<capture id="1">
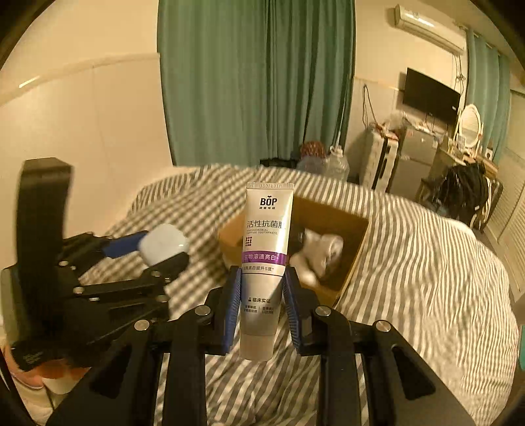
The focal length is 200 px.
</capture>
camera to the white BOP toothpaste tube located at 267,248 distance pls That's 11.7 cm.
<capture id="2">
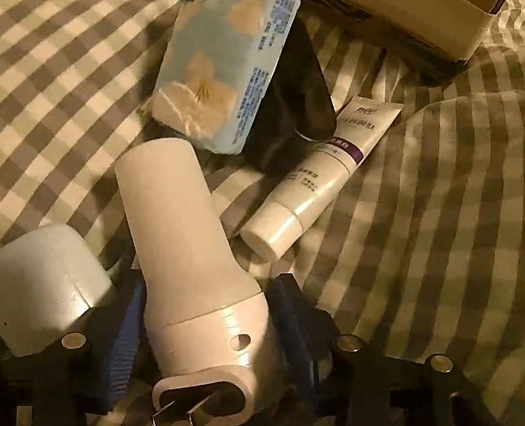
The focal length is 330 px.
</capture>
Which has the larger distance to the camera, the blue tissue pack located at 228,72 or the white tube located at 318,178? Probably the white tube.
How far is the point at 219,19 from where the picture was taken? About 11.1 cm from the camera.
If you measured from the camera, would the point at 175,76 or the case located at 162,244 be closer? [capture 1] Pretty sure it's the case located at 162,244.
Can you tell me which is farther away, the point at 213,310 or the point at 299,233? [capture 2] The point at 299,233, it's more distant.
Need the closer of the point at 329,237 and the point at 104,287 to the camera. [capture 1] The point at 104,287 is nearer the lens.
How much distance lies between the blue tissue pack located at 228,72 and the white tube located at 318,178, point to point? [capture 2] Close to 5.6 cm.
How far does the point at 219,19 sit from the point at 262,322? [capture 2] approx 11.1 cm
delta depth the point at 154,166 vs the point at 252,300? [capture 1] It's 67.4 cm farther away.
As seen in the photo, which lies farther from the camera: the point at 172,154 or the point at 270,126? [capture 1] The point at 270,126 is further.
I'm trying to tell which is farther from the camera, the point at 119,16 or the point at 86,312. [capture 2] The point at 119,16 is the farther one.
